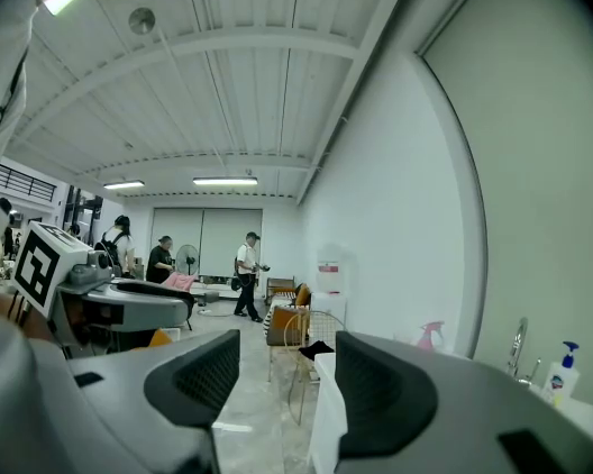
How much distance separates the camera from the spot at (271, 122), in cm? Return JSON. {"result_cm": 204.7}
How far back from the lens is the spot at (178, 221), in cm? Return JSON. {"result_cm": 394.1}
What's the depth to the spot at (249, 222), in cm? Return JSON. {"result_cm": 427.0}
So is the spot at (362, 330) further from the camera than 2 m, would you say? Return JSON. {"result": false}
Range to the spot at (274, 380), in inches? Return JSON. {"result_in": 52.8}
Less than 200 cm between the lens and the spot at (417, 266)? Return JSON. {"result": true}
